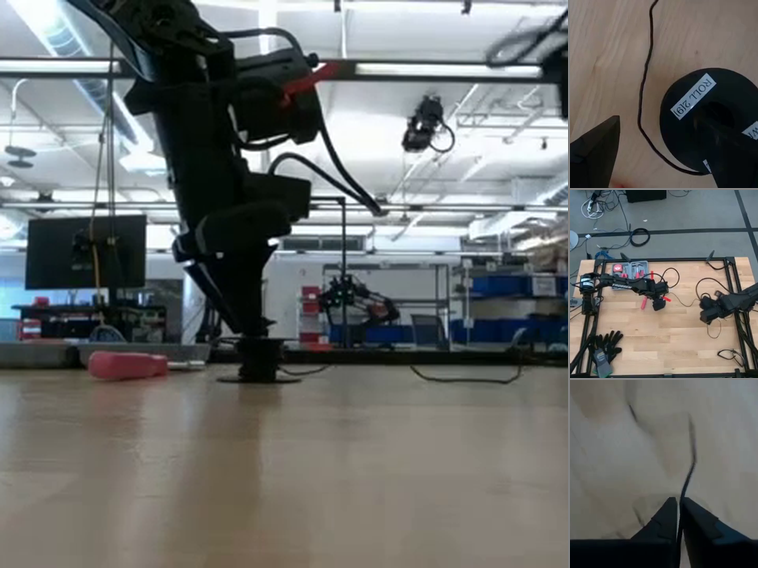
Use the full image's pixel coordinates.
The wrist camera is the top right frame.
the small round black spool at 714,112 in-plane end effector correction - right by 34 mm and up by 8 mm
